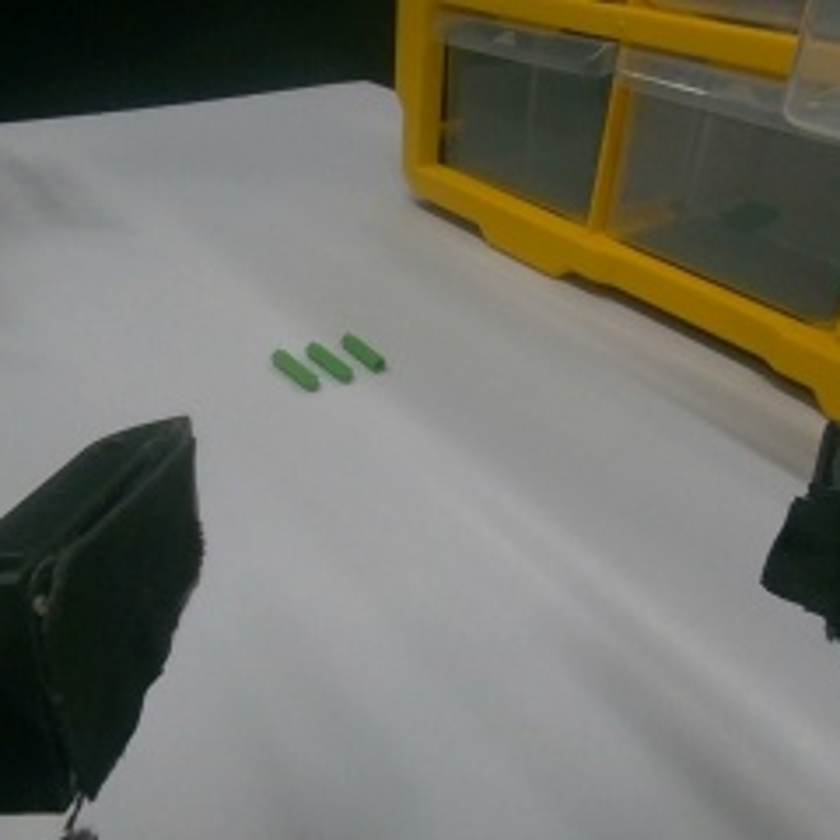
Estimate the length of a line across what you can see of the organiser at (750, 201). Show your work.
True span ≈ 8.0 cm
Edge pixels: (694, 272), (774, 85)
Span in pixels = √((774 - 694)² + (272 - 85)²) = 203 px
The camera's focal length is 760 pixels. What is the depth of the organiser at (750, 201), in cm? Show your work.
Depth = focal length × true span / span in pixels = 760 × 8.0 / 203 = 30.0 cm
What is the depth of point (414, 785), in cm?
16.3
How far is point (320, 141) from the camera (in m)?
0.543
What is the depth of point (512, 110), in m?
0.376
